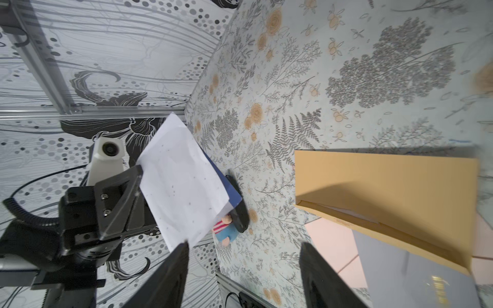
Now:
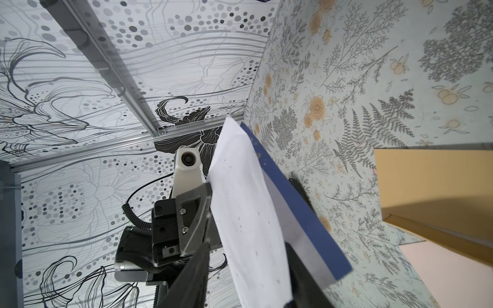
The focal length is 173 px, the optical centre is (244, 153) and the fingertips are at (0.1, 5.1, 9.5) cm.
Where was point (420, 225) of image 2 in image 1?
[317, 206]
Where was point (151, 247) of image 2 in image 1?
[57, 237]
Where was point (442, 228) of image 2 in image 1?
[329, 206]
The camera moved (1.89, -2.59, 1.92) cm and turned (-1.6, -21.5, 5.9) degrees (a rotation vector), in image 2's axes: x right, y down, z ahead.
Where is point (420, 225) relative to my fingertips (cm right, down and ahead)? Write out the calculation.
Match in image 1: (317, 206)
Lens distortion: small, but non-square pixels can throw off triangulation
Depth by eye ≈ 21.8 cm
Right of the camera ≈ 22.4 cm
Down from the camera ≈ 8.5 cm
From the fingertips = (right, down, depth) - fingertips = (22.4, 8.5, 21.8) - (0.1, 5.1, 9.5) = (22.3, 3.4, 12.3) cm
Is that point where the fingertips would close? no
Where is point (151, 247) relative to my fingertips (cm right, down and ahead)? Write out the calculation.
Match in image 1: (57, 237)
Lens distortion: small, but non-square pixels can throw off triangulation
Depth by eye ≈ 24.5 cm
Right of the camera ≈ -13.1 cm
Down from the camera ≈ 12.4 cm
From the fingertips = (right, down, depth) - fingertips = (-13.1, 12.4, 24.5) - (0.1, 5.1, 9.5) = (-13.2, 7.3, 15.0) cm
Is that point where the fingertips would close? no
